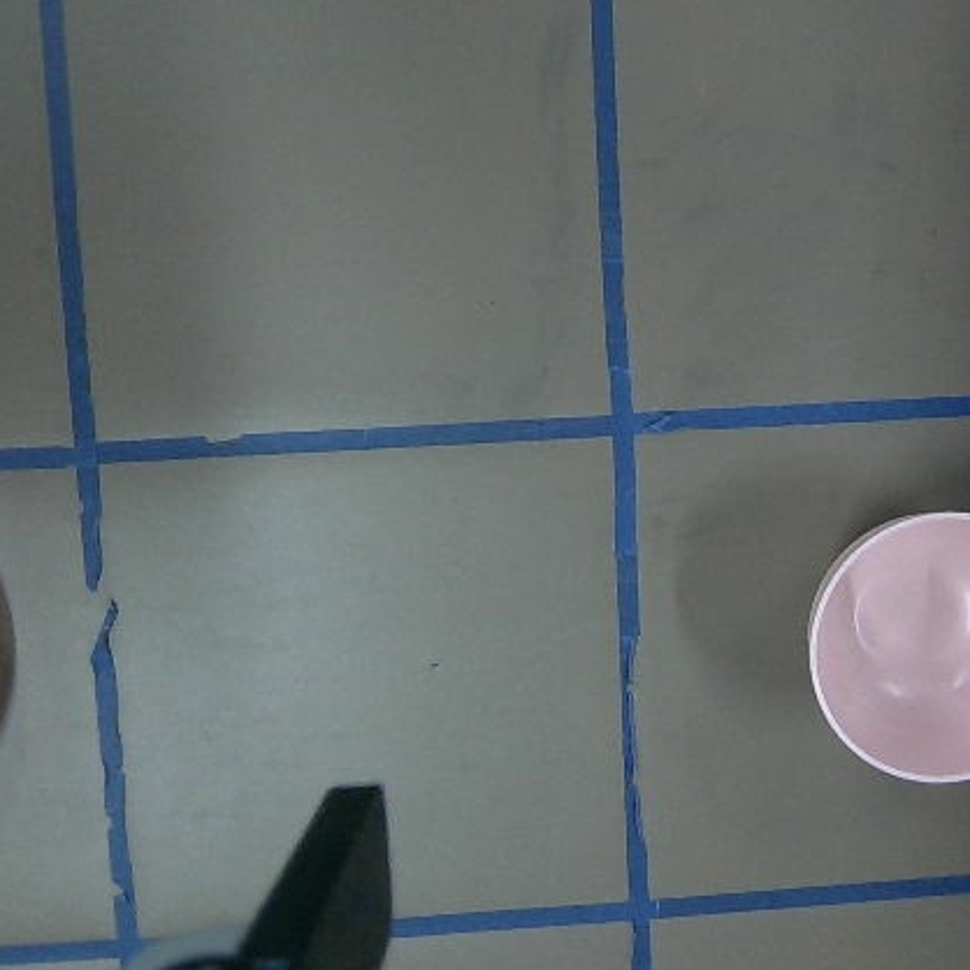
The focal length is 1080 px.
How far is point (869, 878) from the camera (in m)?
0.530
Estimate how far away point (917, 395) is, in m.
0.510
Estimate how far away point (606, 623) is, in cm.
50.9
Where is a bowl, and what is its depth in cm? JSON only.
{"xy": [945, 634], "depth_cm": 51.6}
